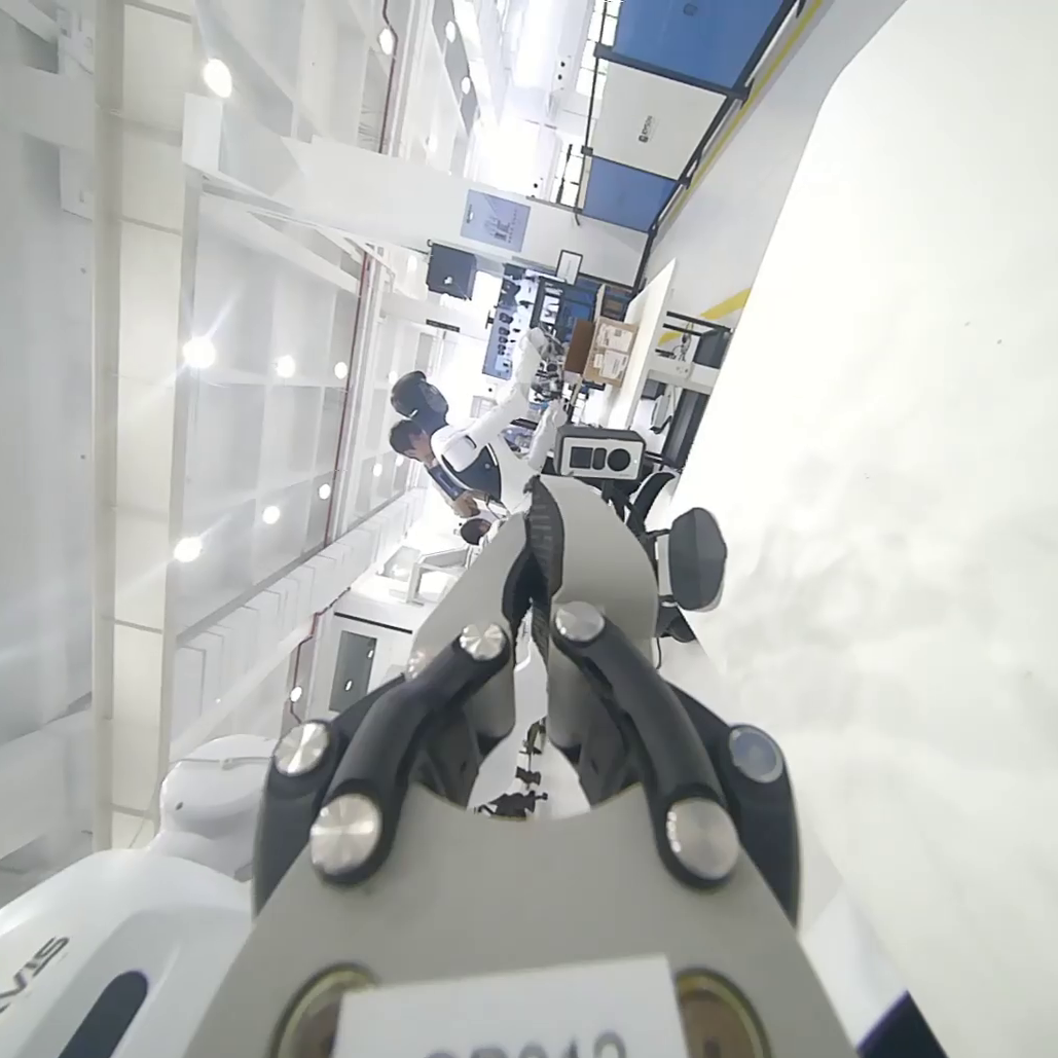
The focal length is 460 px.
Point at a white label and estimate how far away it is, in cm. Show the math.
Pixel: (603, 1023)
Opposite edges: (339, 1020), (679, 1020)
Size in pixels = 679 - 339 = 340 px
Physical size ≈ 3.2 cm
Distance from the camera = focal length × physical size / size in pixels = 460 × 3.2 / 340 = 4.3 cm
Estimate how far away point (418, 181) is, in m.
3.28
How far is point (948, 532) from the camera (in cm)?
22.4
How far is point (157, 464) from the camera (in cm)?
277.4
